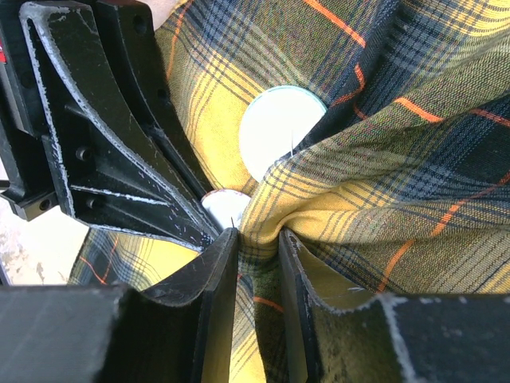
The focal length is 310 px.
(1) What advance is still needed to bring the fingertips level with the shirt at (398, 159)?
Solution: 1.8 centimetres
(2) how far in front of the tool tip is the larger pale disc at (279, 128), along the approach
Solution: 2.8 centimetres
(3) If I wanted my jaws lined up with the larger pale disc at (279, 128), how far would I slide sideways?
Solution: 0.9 centimetres to the right
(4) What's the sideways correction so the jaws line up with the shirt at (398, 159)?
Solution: 6.2 centimetres to the right
